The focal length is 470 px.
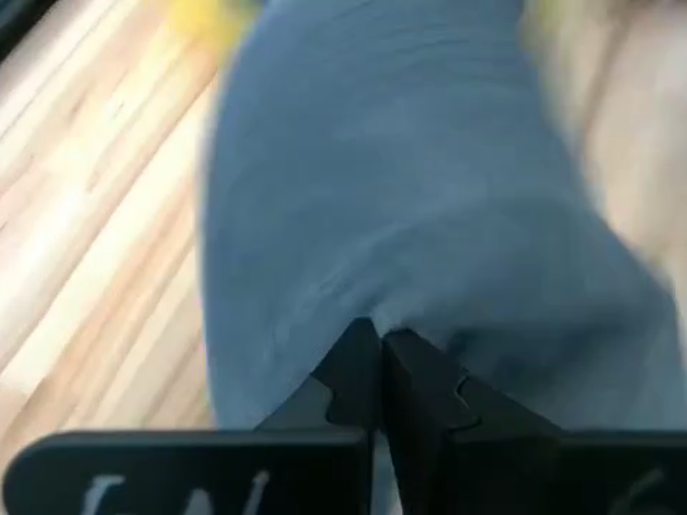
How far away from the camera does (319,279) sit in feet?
0.391

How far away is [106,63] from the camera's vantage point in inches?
13.35

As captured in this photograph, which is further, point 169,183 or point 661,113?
point 661,113

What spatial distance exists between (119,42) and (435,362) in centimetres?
37.1

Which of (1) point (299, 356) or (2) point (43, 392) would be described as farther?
(2) point (43, 392)

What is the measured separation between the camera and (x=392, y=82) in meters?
0.137

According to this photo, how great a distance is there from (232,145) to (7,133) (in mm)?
269

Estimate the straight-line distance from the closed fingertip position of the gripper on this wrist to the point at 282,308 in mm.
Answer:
29

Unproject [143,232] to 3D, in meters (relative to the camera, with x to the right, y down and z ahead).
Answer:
(-0.133, -0.017, 0.305)

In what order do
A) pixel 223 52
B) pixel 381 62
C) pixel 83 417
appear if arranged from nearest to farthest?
pixel 381 62
pixel 83 417
pixel 223 52

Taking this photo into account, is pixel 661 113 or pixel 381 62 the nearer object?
pixel 381 62

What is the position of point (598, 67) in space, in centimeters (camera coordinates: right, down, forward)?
(21.1, -15.7, 38.4)

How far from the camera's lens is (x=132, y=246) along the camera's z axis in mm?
302

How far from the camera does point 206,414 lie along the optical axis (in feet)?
0.911

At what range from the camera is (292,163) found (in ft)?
0.436

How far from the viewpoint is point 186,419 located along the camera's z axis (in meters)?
0.276

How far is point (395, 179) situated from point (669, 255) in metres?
0.312

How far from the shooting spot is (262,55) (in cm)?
14.2

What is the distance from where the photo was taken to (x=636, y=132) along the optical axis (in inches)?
14.56

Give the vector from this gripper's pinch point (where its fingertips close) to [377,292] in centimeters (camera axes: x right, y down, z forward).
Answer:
(0.0, -1.2, 0.3)

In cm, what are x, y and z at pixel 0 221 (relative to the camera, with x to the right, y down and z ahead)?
(-22.5, -2.4, 29.8)

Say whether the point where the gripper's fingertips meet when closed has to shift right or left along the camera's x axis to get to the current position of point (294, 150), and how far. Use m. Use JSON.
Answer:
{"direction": "left", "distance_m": 0.023}

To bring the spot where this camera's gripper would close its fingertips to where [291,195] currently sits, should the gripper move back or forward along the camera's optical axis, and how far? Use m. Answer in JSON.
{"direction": "forward", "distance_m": 0.021}

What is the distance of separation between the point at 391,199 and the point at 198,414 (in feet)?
0.702

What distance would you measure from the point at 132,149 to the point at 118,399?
16.9 cm

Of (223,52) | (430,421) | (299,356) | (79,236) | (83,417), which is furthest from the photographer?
(223,52)

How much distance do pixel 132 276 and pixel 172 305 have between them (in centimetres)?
3.3
